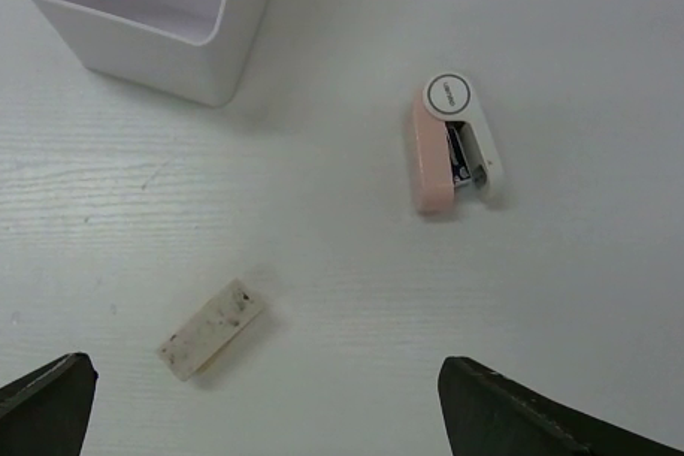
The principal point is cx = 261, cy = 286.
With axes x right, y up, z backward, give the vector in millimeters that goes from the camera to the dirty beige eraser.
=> [-14, -12, -283]
